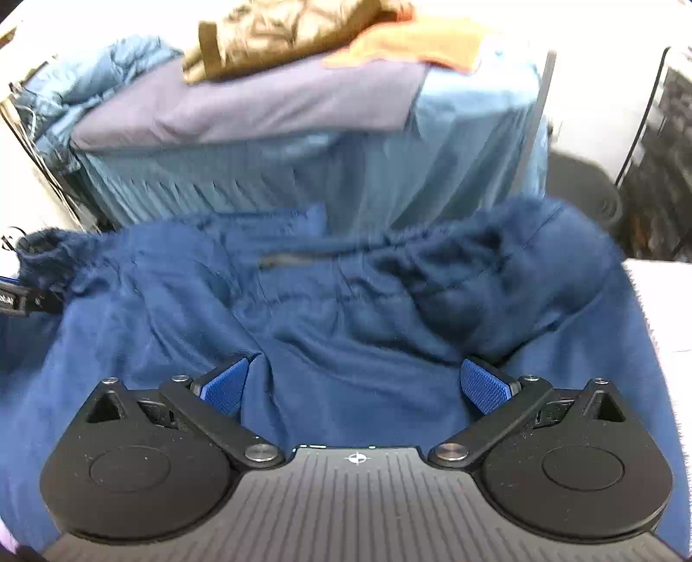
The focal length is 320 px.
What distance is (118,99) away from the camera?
33.58 inches

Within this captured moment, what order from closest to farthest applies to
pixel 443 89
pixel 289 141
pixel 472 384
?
pixel 472 384, pixel 443 89, pixel 289 141

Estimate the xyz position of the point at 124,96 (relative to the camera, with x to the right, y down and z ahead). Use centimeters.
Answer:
(-91.9, -76.1, 85.3)

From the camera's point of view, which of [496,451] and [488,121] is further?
[488,121]

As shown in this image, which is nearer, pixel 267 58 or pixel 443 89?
pixel 443 89

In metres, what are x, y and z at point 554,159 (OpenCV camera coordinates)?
(0.547, -0.361, 0.727)

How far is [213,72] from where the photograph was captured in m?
0.591

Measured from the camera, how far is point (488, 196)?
0.544m

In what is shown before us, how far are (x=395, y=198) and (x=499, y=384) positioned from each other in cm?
47.8

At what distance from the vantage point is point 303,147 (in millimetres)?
488

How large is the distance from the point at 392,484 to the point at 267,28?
0.842m

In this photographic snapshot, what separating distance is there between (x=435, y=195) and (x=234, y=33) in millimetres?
655

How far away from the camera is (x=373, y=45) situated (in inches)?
17.61

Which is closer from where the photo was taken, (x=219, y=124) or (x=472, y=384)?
(x=472, y=384)

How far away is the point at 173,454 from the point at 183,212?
0.945m

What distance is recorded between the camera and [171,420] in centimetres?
7.6

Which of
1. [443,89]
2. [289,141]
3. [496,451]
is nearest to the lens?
[496,451]

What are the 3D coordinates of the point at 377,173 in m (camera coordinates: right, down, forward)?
(0.032, -0.184, 0.491)

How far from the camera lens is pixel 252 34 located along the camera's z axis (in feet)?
1.808

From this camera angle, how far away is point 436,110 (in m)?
0.401

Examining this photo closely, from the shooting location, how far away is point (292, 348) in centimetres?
15.3

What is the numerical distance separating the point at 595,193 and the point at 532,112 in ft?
1.231

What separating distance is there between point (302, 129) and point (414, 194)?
21.6cm
